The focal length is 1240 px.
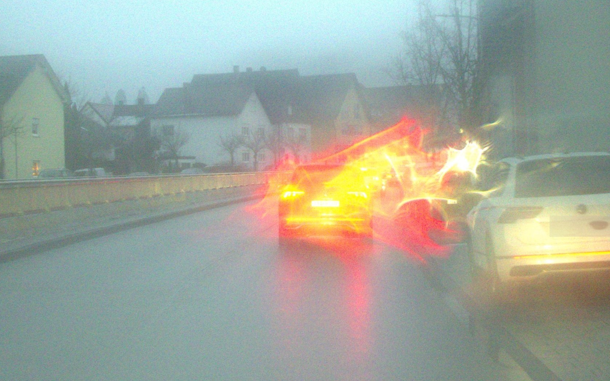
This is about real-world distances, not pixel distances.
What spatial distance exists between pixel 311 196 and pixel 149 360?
13116 mm

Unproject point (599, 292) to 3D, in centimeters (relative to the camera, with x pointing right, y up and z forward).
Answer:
(305, -105, 1290)

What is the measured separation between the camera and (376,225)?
22.7m

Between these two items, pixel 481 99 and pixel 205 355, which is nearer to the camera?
pixel 205 355

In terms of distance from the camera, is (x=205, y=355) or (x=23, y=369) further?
(x=205, y=355)

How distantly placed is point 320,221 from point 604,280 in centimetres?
1018

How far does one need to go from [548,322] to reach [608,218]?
1292 mm

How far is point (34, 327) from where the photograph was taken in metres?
11.5

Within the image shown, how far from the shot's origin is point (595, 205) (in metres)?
13.0

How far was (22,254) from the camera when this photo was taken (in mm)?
19808

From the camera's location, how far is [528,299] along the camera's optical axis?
13.0 m

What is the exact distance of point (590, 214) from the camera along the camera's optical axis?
42.5 feet

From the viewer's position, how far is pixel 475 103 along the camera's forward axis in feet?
82.3

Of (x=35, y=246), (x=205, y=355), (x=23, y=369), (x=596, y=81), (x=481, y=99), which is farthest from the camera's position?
(x=596, y=81)

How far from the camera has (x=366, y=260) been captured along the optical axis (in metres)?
22.5

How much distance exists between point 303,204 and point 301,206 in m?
0.07

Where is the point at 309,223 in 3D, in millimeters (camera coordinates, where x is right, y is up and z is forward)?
(79, -595, 22648)

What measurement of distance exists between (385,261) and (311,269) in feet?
4.40

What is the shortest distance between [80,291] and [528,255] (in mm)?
5457

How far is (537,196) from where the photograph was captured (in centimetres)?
1317

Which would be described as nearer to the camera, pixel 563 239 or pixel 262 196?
pixel 563 239

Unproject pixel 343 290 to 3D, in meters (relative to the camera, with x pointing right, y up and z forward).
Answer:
(0.71, -1.80, 22.57)

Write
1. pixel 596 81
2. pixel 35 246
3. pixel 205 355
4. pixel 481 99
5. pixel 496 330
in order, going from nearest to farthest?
pixel 205 355, pixel 496 330, pixel 35 246, pixel 481 99, pixel 596 81
